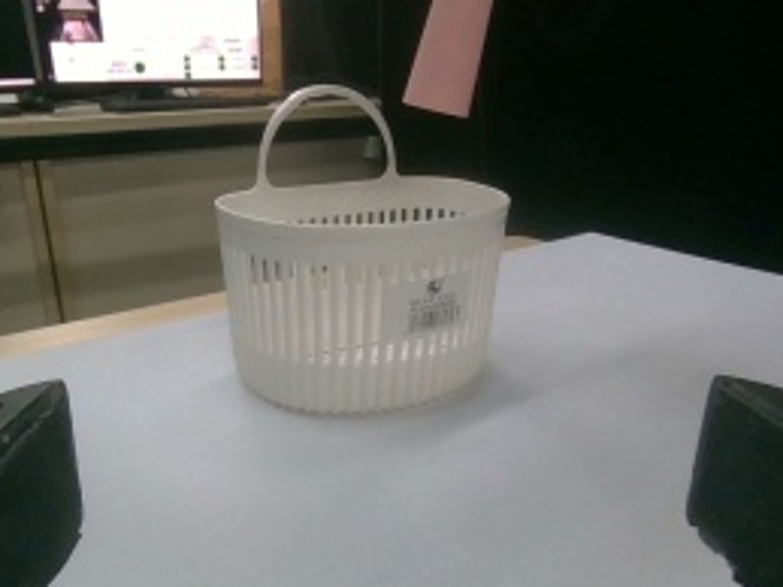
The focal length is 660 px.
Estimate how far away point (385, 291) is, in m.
0.305
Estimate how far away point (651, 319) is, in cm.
46.3
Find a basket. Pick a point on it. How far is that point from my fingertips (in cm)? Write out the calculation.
Where the fingertips would meet: at (375, 406), depth ≈ 11.4 cm
Basket: at (358, 258), depth ≈ 29.7 cm
Ahead = object depth − fingertip depth = 29.7 − 11.4 = 18.3 cm
Right of the fingertips ≈ 0.8 cm
Down from the fingertips ≈ -5.5 cm
Total distance = √(ahead² + right² + down²) = √(18.3² + 0.8² + (-5.5)²) = 19.1 cm
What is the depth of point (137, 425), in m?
0.333
